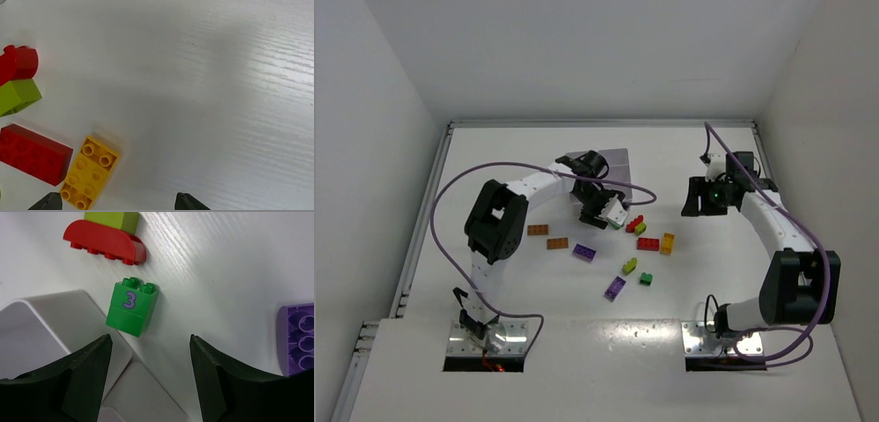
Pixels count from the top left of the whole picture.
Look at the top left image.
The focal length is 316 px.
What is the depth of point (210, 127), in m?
0.237
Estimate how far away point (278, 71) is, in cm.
21.3
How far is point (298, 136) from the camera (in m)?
0.220
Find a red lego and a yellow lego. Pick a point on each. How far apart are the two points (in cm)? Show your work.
Red lego: pixel (33, 155), depth ≈ 27.0 cm
Yellow lego: pixel (89, 173), depth ≈ 25.8 cm
Gap in the image plane ≈ 5.2 cm
Depth gap = 27.0 - 25.8 = 1.2 cm
Total distance = √(gap in the image plane² + depth gap²) = √(5.2² + 1.2²) = 5.3 cm
